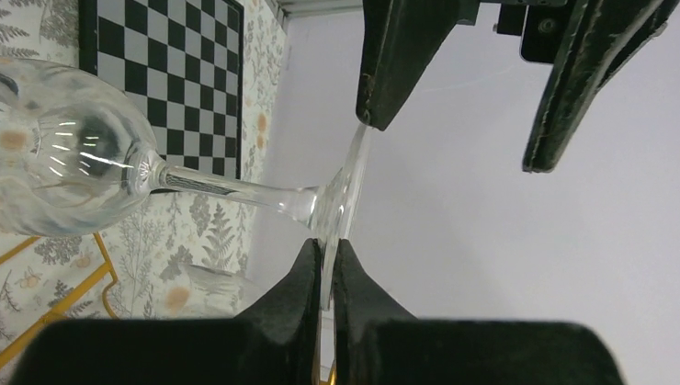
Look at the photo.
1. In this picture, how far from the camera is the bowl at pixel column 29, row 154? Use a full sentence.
In this image, the depth of the bowl at pixel column 29, row 154 is roughly 4.9 inches.
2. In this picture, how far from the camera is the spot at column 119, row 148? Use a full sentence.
In this image, the depth of the spot at column 119, row 148 is roughly 5.5 inches.
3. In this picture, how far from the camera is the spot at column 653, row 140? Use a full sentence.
In this image, the depth of the spot at column 653, row 140 is roughly 27.1 inches.
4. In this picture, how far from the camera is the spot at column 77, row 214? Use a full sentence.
In this image, the depth of the spot at column 77, row 214 is roughly 5.4 inches.
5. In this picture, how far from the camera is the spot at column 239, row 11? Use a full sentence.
In this image, the depth of the spot at column 239, row 11 is roughly 26.7 inches.
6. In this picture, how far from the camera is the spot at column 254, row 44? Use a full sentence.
In this image, the depth of the spot at column 254, row 44 is roughly 30.5 inches.
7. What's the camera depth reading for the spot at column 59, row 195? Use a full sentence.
The spot at column 59, row 195 appears at a camera distance of 5.2 inches.
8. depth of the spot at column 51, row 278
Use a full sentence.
Seen from the camera, the spot at column 51, row 278 lies at a depth of 15.6 inches.
